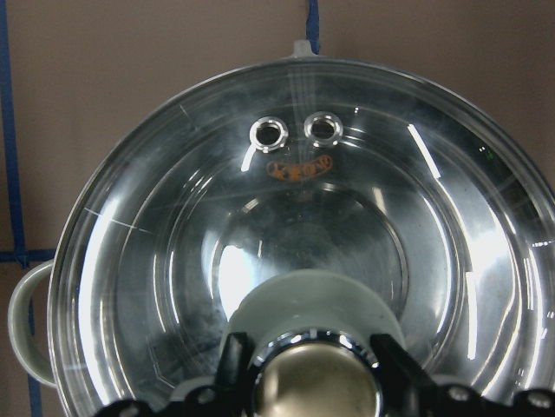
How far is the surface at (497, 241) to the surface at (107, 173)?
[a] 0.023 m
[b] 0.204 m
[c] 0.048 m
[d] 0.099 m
b
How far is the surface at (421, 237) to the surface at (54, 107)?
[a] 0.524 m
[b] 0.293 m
b
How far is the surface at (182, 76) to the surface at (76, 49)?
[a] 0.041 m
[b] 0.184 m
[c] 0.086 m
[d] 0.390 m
c
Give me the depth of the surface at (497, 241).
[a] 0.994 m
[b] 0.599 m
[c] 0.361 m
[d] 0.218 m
d
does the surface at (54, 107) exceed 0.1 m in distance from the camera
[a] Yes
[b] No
a
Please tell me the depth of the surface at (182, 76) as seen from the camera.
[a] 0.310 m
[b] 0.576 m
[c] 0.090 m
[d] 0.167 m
a
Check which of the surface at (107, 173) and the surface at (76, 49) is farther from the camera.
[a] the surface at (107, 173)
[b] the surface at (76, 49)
b
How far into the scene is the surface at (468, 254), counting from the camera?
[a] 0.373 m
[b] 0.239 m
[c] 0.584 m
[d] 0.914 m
b
